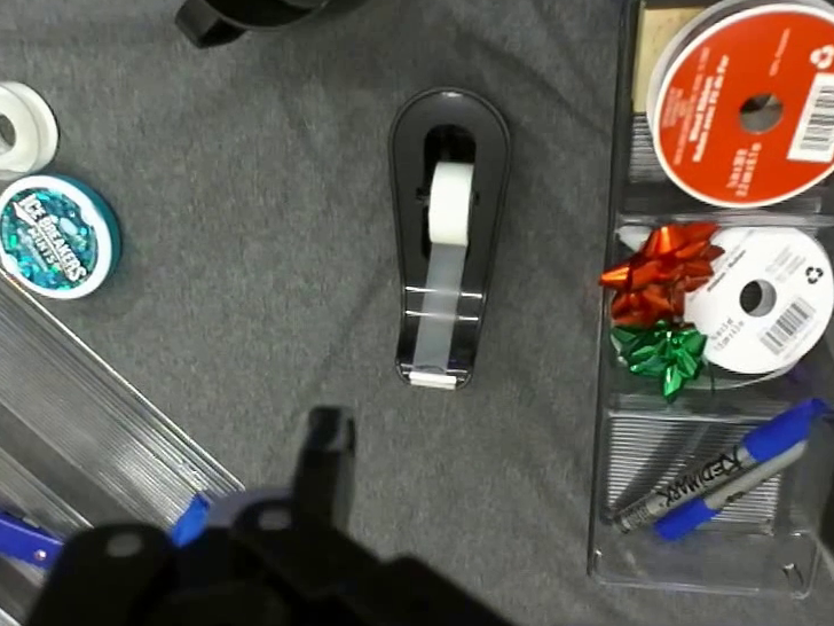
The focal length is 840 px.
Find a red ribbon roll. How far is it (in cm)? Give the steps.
Location: (755, 147)
Opposite edges: (746, 5), (779, 202)
Span in the image = √((779 − 746)² + (202 − 5)²) = 200 px
Real span ≈ 9.9 cm
Depth = focal length × real span / span in the image = 840 × 9.9 / 200 = 41.6 cm
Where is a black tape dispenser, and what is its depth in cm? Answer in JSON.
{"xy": [450, 237], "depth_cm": 43.9}
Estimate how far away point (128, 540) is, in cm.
10.6
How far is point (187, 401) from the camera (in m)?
0.578
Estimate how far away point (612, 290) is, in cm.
47.1
